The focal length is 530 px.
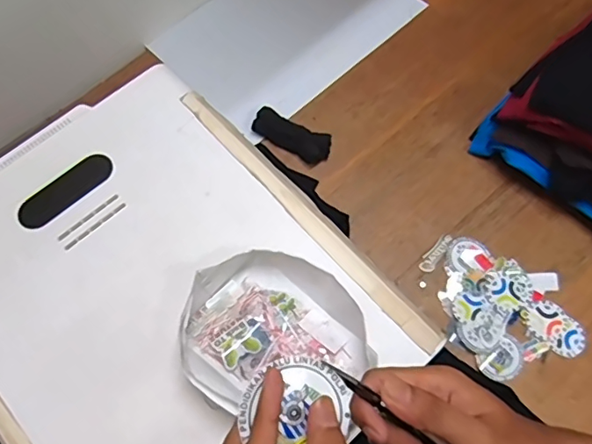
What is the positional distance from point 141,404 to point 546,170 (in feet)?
1.986

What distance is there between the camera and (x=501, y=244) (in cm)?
77.2

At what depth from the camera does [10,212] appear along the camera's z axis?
624 mm

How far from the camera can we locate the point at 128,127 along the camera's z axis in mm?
664

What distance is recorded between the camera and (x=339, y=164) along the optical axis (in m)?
0.820

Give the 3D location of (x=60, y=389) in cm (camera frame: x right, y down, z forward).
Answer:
(-24.1, 17.1, 54.8)

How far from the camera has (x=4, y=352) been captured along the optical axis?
56.3 centimetres

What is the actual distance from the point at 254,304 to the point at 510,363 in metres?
0.364

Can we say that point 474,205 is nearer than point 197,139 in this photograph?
No

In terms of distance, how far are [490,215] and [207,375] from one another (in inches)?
19.07

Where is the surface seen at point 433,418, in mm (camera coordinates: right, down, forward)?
(78, 112, 304)

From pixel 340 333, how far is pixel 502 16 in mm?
705

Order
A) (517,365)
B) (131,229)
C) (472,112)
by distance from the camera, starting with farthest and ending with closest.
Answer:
(472,112)
(517,365)
(131,229)

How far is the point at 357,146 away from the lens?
83.0 cm

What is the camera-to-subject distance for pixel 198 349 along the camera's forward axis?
542mm

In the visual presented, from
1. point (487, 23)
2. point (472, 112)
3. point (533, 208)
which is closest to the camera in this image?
point (533, 208)

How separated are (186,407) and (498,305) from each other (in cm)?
42.9

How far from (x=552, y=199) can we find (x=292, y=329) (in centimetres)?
46.5

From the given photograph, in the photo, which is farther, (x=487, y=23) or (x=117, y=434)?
(x=487, y=23)

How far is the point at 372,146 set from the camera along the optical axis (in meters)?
0.828

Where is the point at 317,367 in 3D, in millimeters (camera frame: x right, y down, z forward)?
(12, 83, 306)

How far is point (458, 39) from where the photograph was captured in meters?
0.935

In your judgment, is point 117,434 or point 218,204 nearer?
point 117,434
